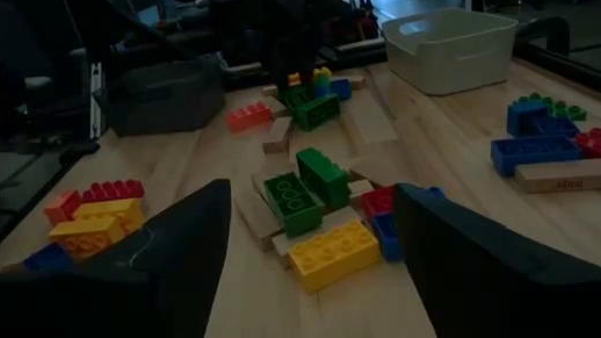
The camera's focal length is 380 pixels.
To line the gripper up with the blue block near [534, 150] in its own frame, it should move 0.221 meters right and 0.082 meters down.
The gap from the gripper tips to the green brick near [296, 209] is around 0.205 meters.
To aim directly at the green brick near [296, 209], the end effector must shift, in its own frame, down.
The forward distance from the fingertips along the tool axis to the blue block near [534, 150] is 0.220 meters.
